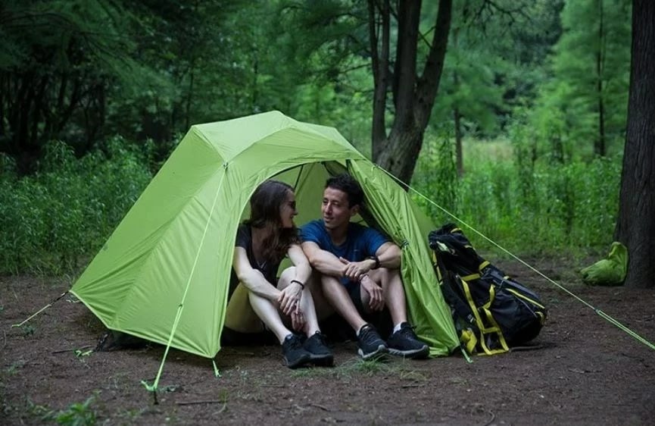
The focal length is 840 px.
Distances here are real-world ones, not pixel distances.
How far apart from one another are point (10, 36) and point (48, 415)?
6016mm

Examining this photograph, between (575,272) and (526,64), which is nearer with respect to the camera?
(575,272)

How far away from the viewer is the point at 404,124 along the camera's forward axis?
8.55 metres

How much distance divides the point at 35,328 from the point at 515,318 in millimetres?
3011

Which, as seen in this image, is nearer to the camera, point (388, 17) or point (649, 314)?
point (649, 314)

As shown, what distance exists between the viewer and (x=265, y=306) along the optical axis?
185 inches

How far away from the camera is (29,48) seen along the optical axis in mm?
9531

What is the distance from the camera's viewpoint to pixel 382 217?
5.23m

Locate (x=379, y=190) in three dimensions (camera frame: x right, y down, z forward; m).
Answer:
(0.33, -0.14, 5.29)

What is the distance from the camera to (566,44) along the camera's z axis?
1355 cm

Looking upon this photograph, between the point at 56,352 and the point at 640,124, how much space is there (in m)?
4.69

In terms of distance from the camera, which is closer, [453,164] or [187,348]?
[187,348]

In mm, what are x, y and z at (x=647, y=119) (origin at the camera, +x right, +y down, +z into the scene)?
(2522, -736, 6629)

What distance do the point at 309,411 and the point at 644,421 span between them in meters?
1.43

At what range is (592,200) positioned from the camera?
939cm

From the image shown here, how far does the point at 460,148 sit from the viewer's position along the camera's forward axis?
15562 mm

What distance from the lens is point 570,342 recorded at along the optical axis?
511 centimetres

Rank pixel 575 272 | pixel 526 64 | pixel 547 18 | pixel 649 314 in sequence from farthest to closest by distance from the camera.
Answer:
pixel 526 64 → pixel 547 18 → pixel 575 272 → pixel 649 314

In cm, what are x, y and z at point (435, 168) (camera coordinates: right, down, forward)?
(123, -50, 955)

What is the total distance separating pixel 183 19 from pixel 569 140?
21.8 ft

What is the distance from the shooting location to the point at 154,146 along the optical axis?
34.0ft

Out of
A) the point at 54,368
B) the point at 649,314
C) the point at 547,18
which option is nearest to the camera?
the point at 54,368

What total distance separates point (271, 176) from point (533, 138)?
25.7 ft
